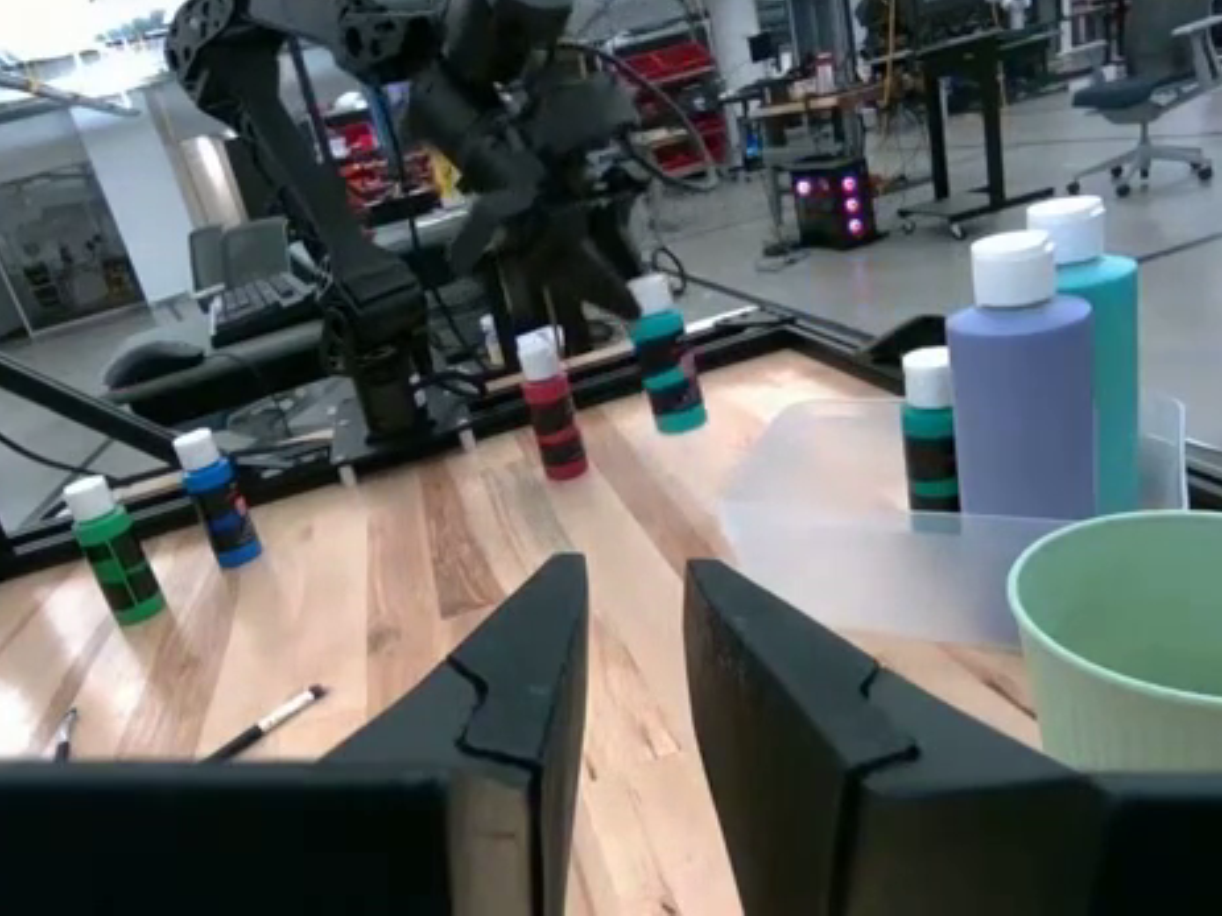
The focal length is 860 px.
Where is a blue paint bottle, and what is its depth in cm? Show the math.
Position in the image: (207, 479)
Opposite edges: (193, 434), (240, 563)
Apparent span = √((240 − 193)² + (563 − 434)²) = 137 px
Actual span ≈ 10.0 cm
Depth = focal length × actual span ÷ apparent span = 860 × 10.0 ÷ 137 = 62.8 cm
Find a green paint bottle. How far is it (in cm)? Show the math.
Position in the image: (109, 542)
Opposite edges: (81, 481), (146, 620)
Apparent span = √((146 − 81)² + (620 − 481)²) = 153 px
Actual span ≈ 10.2 cm
Depth = focal length × actual span ÷ apparent span = 860 × 10.2 ÷ 153 = 57.3 cm
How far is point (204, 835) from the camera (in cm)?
3.6
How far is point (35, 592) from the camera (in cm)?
67.1
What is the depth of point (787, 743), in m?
0.071
